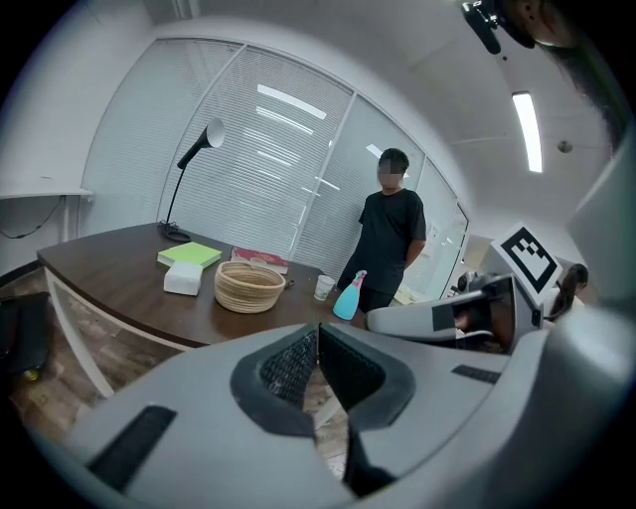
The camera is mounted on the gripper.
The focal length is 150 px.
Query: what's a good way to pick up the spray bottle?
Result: grip it gently around the body, keeping it upright and off the trigger
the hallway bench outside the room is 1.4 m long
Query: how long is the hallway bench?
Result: 1.4 m
Query: Let me know the depth of the woven basket at x=248, y=287. (Unit: centimeters)
Result: 34.2 cm
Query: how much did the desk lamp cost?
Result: can't tell from a photo
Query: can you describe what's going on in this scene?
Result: a robot gripper is facing a dark wooden table in an office-like room, with a lamp, a basket, a cup, a spray bottle and a few other things on it. a person in a black t-shirt stands behind the table, in front of glass panels with blinds.
